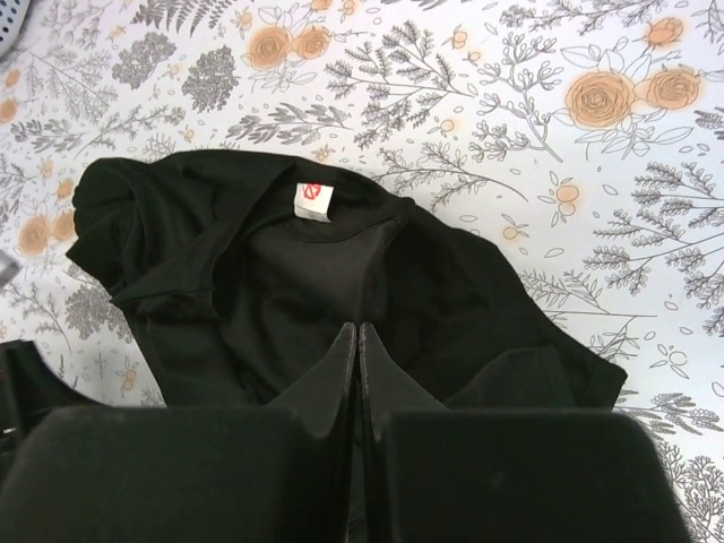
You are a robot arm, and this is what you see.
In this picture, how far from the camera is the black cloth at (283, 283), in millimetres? 310
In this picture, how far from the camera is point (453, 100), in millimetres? 313
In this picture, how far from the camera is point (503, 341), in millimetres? 262
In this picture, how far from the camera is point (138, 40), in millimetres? 427
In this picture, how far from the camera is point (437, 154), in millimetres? 310
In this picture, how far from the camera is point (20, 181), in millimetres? 445
